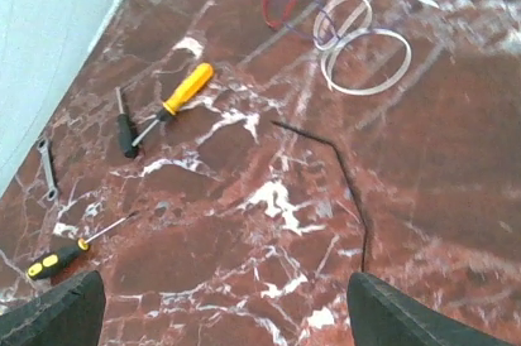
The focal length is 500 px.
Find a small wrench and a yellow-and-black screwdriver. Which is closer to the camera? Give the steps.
Small wrench: pixel (43, 147), depth ≈ 73.8 cm
Yellow-and-black screwdriver: pixel (187, 90), depth ≈ 58.3 cm
Comparison: 58.3 < 73.8
Closer: yellow-and-black screwdriver
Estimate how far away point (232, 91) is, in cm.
55.8
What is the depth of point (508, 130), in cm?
36.1
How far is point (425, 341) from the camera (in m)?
0.090
